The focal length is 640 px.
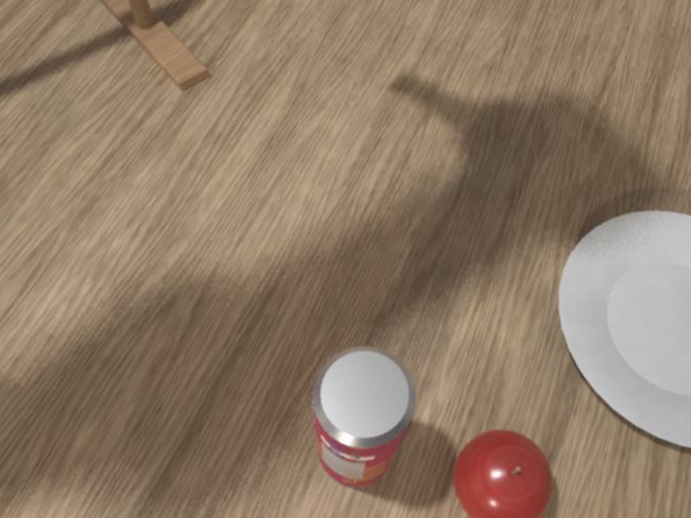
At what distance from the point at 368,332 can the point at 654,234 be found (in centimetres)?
25.2

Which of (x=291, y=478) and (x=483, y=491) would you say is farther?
(x=291, y=478)

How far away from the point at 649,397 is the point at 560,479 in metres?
0.090

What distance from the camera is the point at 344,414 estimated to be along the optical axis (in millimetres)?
319

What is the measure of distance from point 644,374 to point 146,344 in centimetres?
37.0

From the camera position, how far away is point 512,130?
578 mm

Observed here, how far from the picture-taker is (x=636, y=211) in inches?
21.20

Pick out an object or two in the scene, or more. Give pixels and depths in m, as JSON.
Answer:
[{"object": "plate", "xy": [686, 331], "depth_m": 0.483}, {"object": "can", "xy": [362, 413], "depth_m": 0.320}]

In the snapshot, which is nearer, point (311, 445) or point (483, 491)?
point (483, 491)

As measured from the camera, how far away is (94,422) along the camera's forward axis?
0.450 meters

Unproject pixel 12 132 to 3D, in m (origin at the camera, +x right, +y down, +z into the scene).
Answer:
(-0.283, -0.108, 0.564)

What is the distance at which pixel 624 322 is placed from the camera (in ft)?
1.592

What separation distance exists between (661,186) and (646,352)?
6.46 inches

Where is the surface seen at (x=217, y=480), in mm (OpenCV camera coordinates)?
(-85, 148, 432)

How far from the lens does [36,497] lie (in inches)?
16.79

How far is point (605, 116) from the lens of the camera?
588 mm

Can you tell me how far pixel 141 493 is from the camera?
42.8cm
